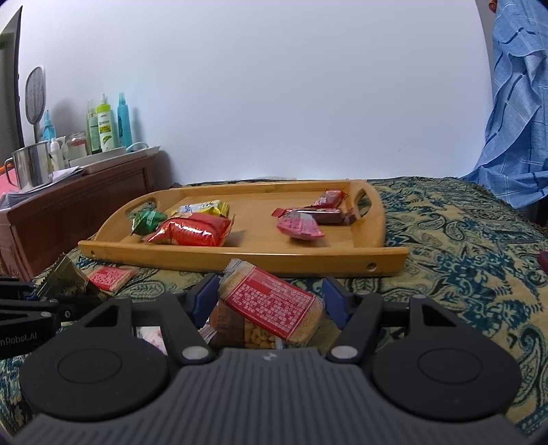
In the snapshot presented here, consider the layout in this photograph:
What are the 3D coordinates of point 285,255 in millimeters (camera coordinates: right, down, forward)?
(11, 30, 205)

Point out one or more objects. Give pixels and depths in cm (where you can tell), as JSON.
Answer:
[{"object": "metal mug", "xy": [30, 167]}, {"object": "brown nut bar", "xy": [239, 328], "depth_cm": 12.8}, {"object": "red-labelled cracker pack", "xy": [274, 304], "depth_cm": 13.1}]

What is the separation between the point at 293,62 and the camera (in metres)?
0.566

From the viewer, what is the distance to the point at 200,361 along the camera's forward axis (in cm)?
5.4

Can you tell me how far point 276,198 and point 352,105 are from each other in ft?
1.202

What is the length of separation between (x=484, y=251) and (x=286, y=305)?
0.772ft

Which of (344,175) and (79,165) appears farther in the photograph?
(344,175)

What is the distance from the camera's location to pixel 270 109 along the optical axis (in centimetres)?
62.4

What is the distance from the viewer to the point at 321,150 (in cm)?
63.8

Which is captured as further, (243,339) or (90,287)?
(90,287)

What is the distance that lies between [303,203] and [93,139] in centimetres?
70.0

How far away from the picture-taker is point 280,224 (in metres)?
0.247

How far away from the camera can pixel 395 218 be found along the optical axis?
1.008 feet

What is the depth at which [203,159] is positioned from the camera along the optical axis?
0.708 m

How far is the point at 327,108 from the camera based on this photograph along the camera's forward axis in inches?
23.44

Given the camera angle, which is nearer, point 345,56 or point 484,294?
point 484,294

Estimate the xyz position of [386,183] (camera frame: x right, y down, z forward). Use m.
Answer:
(0.247, -0.074, 0.502)

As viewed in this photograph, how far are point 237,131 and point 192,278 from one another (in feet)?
1.713
